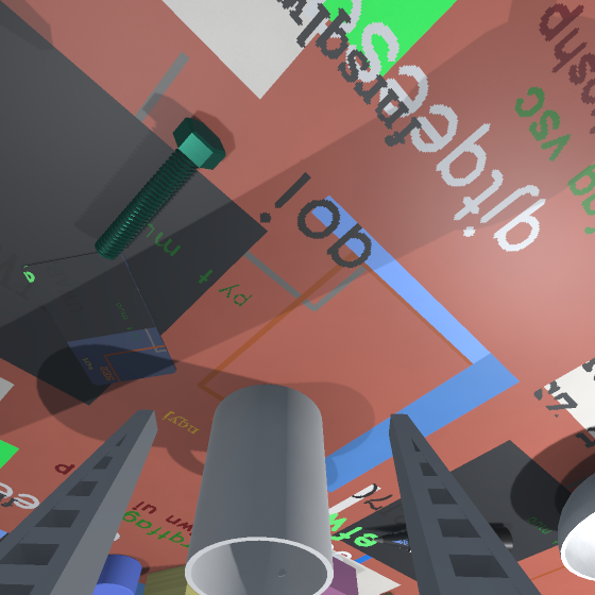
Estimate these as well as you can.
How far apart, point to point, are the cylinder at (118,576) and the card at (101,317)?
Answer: 10.3 inches
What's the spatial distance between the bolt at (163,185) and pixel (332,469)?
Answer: 9.2 inches
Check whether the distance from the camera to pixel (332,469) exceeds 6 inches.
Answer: yes
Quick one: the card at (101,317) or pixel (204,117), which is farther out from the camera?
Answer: the card at (101,317)
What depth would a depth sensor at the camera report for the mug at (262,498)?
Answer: 8.3 inches
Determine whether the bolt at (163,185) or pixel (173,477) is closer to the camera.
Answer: the bolt at (163,185)
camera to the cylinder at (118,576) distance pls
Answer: 14.6 inches
